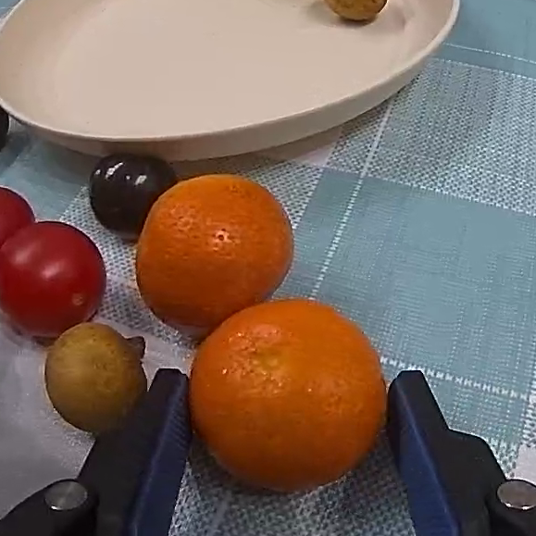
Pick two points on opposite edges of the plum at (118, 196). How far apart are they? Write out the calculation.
Actual size ≈ 2.4 cm
Endpoints: (100, 223), (148, 156)
Apparent size = √((148 − 100)² + (223 − 156)²) = 82 px
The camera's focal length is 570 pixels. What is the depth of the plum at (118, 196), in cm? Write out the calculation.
Depth = focal length × actual size ÷ apparent size = 570 × 2.4 ÷ 82 = 16.7 cm
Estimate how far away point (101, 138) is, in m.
0.160
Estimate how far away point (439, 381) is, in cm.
13.3
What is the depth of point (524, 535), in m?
0.067
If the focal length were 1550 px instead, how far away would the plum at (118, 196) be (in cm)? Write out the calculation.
Depth = focal length × actual size ÷ apparent size = 1550 × 2.4 ÷ 82 = 45.4 cm
